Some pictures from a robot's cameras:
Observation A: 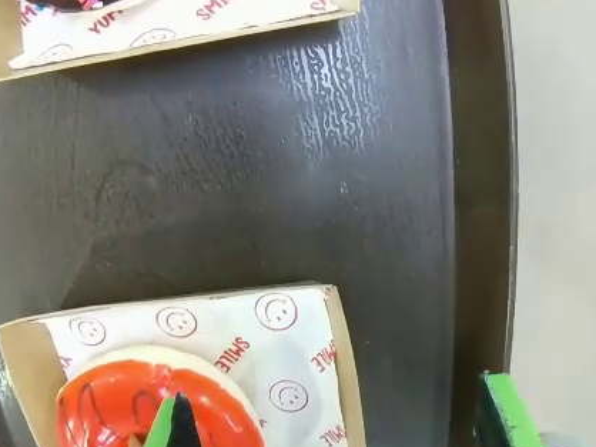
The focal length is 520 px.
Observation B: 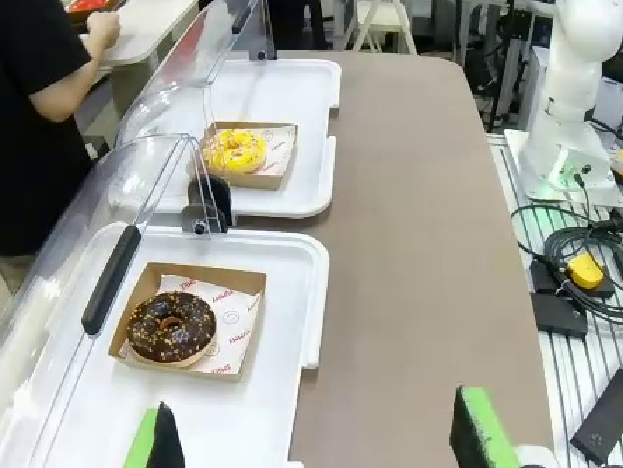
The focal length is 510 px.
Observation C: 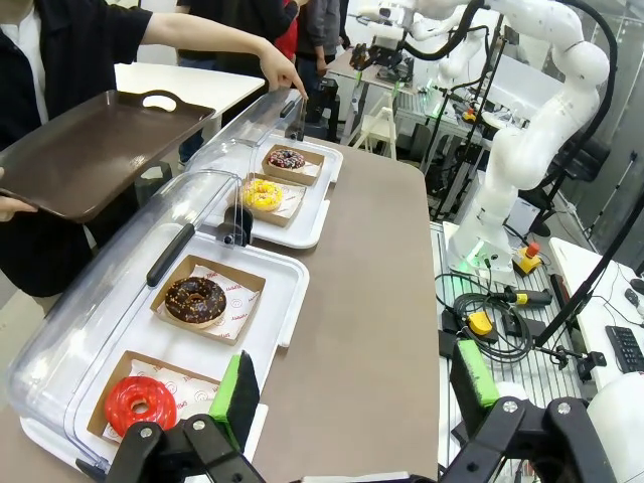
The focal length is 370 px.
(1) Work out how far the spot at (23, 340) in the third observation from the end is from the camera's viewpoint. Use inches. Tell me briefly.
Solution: Estimated at 7.6 in.
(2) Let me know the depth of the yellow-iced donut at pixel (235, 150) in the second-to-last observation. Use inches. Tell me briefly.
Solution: Somewhere near 28.2 in.
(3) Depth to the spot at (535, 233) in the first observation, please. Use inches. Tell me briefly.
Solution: Roughly 17.2 in from the viewpoint.
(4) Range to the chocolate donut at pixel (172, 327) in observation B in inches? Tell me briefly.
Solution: Somewhere near 19.6 in.
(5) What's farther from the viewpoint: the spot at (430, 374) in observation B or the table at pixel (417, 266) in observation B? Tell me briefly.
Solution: The table at pixel (417, 266) in observation B is further.
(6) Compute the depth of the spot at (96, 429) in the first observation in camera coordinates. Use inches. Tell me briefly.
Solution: Estimated at 7.2 in.
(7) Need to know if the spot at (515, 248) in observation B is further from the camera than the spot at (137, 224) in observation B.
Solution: yes
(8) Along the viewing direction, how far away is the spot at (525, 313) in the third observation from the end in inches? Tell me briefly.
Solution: Approximately 17.9 in.
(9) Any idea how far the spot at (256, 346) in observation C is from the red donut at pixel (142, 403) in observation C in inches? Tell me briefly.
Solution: Approximately 7.3 in.
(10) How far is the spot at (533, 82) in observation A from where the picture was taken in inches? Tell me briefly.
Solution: Somewhere near 15.9 in.
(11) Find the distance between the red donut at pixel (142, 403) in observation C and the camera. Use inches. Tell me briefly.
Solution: Roughly 15.1 in from the viewpoint.
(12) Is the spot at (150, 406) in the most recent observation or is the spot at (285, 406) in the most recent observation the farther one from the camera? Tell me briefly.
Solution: The spot at (285, 406) in the most recent observation, by depth.
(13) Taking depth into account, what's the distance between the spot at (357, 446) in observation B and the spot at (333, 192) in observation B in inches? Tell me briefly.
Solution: About 14.2 in, straight-line.
